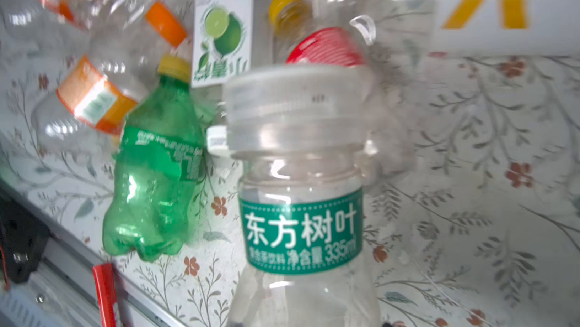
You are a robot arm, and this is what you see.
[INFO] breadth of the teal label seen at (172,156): 1.0 inches
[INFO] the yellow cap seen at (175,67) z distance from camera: 7.8 inches
